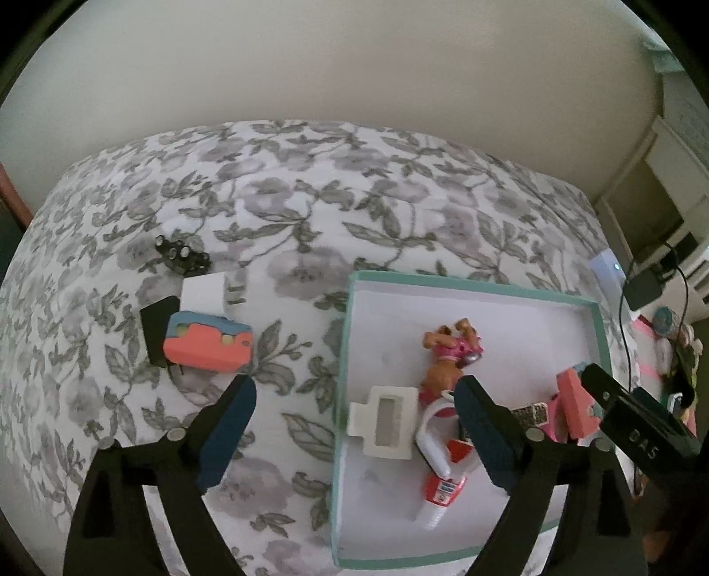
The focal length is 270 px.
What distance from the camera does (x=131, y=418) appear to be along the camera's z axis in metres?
0.173

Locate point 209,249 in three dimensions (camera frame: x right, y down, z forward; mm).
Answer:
(-149, -58, 250)

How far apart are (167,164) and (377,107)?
0.353 metres

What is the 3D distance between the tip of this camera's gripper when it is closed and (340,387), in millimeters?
52

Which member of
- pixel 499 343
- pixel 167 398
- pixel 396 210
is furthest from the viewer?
pixel 396 210

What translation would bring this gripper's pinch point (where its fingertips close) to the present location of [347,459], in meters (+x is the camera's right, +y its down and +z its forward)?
(-0.005, 0.081, 0.050)

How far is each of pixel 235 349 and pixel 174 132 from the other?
18.66 inches

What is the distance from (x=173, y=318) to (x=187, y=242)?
11.8 centimetres

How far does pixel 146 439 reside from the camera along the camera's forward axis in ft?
0.551

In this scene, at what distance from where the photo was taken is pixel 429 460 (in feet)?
0.482

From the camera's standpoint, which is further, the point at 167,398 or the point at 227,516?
the point at 167,398

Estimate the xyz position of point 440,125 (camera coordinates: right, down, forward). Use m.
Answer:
(0.149, -0.305, 0.375)

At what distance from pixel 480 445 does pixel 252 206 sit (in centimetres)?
29.3

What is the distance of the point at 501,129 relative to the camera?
35.3 centimetres

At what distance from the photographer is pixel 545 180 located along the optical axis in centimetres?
36.0

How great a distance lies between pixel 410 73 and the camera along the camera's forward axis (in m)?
0.300

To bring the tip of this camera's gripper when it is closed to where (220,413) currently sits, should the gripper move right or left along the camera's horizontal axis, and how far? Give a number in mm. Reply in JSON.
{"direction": "left", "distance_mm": 45}

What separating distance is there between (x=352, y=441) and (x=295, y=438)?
0.043 m

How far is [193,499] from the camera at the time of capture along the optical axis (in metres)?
0.045

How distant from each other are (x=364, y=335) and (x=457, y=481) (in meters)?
0.140

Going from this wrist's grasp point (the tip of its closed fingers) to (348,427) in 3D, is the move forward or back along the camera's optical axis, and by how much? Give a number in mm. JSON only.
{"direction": "forward", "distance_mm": 32}

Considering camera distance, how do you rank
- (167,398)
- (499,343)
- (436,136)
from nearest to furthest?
1. (167,398)
2. (499,343)
3. (436,136)

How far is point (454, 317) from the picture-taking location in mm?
234

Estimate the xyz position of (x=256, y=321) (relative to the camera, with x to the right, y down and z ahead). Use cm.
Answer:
(-8.3, 1.4, 22.4)

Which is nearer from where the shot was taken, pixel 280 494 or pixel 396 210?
pixel 280 494

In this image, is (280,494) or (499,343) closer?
(280,494)

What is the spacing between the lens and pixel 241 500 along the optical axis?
161 mm
